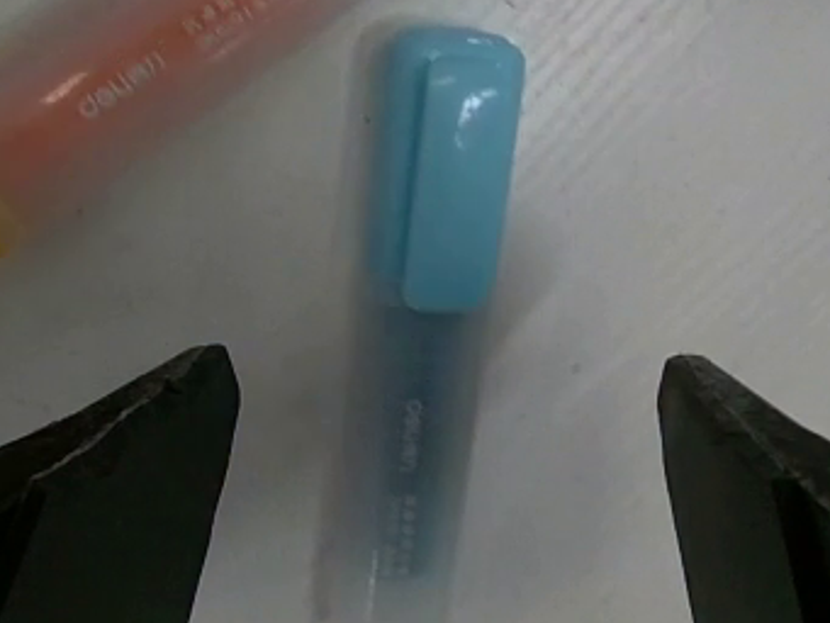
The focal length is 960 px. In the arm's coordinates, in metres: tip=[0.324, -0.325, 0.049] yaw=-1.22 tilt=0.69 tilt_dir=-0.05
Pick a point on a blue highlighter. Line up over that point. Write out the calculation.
Blue highlighter: pixel (424, 332)
Going straight down, the gripper lands at: (421, 344)
Gap right in the image ≈ 0.001 m
Gap up in the image ≈ 0.002 m
Image right, in the arm's axes = (cos(yaw), sin(yaw)) = (cos(-1.22), sin(-1.22)) = (0.344, -0.939)
Image up, in the arm's axes = (-sin(yaw), cos(yaw)) = (0.939, 0.344)
Move = gap right × image right + gap up × image up = 0.001 × (0.344, -0.939) + 0.002 × (0.939, 0.344) = (0.002, 0.000) m
Goal = tip + move = (0.324, -0.325) + (0.002, 0.000) = (0.326, -0.325) m
Length of the move = √(0.002² + 0.000²) = 0.002 m
Already lined up (within 0.02 m)? 0.002 < 0.02, so yes
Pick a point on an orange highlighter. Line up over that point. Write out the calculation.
Orange highlighter: pixel (59, 113)
Going straight down, the gripper lands at: (421, 344)
Gap right in the image ≈ -0.053 m
Gap up in the image ≈ 0.041 m
Image right, in the arm's axes = (cos(yaw), sin(yaw)) = (cos(-1.22), sin(-1.22)) = (0.344, -0.939)
Image up, in the arm's axes = (-sin(yaw), cos(yaw)) = (0.939, 0.344)
Move = gap right × image right + gap up × image up = -0.053 × (0.344, -0.939) + 0.041 × (0.939, 0.344) = (0.020, 0.064) m
Goal = tip + move = (0.324, -0.325) + (0.020, 0.064) = (0.344, -0.261) m
Length of the move = √(0.020² + 0.064²) = 0.067 m
Already lined up (within 0.02 m)? 0.067 ≥ 0.02, so no
